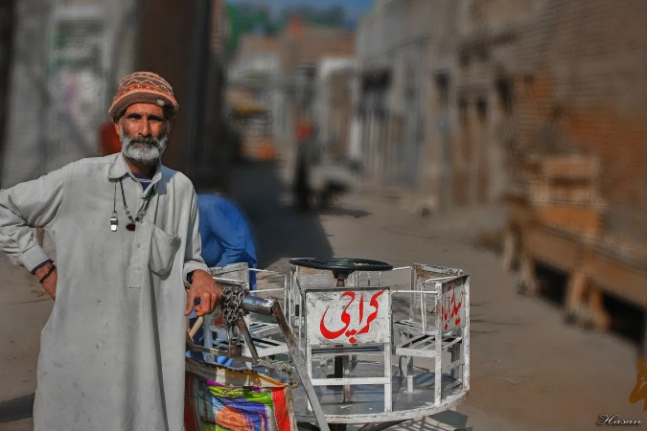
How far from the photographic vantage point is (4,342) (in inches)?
169

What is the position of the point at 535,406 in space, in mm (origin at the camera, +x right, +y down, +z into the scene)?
(1135, 1025, 4384)

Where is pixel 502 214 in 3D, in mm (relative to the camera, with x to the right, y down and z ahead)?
(2373, -19, 10820)

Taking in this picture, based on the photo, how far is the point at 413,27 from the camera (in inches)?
893

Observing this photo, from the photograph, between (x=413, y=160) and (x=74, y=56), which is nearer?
(x=74, y=56)

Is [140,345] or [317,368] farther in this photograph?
[317,368]

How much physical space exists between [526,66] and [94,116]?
8627 millimetres

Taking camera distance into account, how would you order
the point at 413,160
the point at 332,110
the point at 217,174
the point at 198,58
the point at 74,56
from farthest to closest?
1. the point at 332,110
2. the point at 413,160
3. the point at 198,58
4. the point at 217,174
5. the point at 74,56

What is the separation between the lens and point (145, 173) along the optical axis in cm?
276

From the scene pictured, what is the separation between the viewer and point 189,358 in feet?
9.51

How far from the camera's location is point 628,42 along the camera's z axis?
9085 mm

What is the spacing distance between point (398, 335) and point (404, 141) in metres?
19.7

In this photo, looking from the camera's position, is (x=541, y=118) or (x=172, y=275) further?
(x=541, y=118)

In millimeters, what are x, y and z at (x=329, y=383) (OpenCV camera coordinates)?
(21, 620, 3020)

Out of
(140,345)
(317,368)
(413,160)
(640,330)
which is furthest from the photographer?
(413,160)

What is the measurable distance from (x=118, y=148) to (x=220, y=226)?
589 millimetres

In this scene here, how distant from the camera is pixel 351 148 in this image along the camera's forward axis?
3407cm

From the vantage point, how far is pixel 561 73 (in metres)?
11.2

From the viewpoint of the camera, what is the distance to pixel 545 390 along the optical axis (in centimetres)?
442

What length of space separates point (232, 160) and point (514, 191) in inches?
849

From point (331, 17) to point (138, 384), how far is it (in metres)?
45.3

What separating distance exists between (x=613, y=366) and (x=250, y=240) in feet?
9.40

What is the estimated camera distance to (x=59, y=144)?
17.7ft
